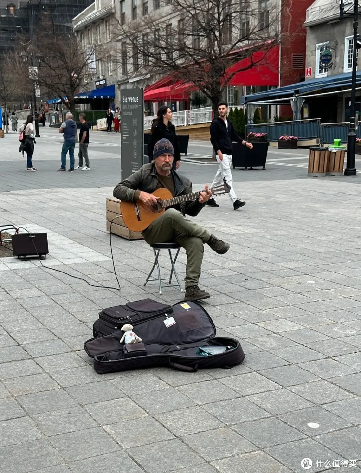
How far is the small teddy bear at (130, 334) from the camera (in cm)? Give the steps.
Edges: (119, 340), (142, 340)
Actual size ≈ 16.4 cm
Size in the image = 142 - 119 = 23 px
Focal length ≈ 620 px
Distance = focal length · actual size / size in the image = 620 · 16.4 / 23 = 442.1 cm
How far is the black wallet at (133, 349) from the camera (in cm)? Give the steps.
Edges: (122, 351), (145, 348)
Actual size ≈ 16.3 cm
Size in the image = √((145 - 122)² + (351 - 348)²) = 23 px
Distance = focal length · actual size / size in the image = 620 · 16.3 / 23 = 439.4 cm
